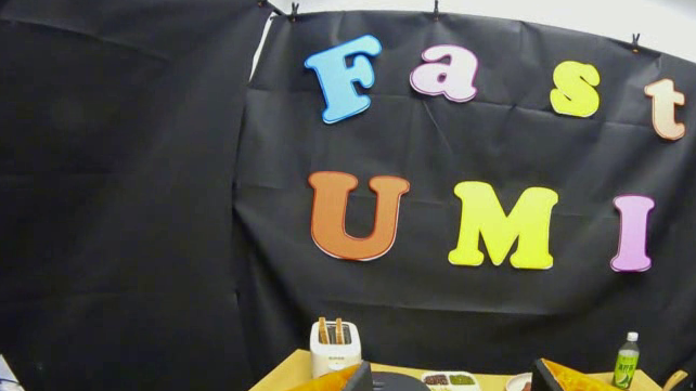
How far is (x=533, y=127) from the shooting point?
3.125 feet

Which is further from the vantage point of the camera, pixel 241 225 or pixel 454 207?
pixel 241 225

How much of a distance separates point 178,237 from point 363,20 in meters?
1.07

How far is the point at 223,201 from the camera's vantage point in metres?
1.12

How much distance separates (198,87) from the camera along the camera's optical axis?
99.4 cm

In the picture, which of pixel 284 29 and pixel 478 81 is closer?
pixel 478 81

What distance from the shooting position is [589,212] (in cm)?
86.6

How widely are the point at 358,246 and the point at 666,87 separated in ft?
4.05

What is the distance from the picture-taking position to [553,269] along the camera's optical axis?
88.6cm

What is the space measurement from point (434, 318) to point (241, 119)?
0.99 metres

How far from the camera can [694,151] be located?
26.51 inches

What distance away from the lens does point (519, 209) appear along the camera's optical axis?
95.3 centimetres

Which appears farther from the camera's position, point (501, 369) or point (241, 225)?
point (241, 225)

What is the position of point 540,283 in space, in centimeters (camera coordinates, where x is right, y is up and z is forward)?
(57.1, -30.6, 89.5)

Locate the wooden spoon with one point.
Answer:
[670,385]

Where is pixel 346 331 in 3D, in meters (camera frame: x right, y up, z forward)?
(-0.024, -0.400, 0.848)

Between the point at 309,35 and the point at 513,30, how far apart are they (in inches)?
30.57

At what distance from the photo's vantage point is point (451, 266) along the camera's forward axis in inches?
38.79
